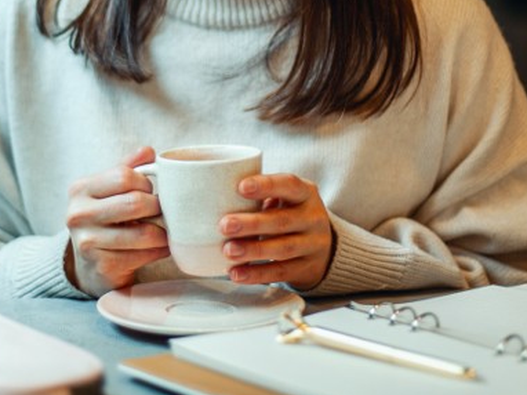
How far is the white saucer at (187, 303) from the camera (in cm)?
98.0
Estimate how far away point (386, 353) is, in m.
0.811
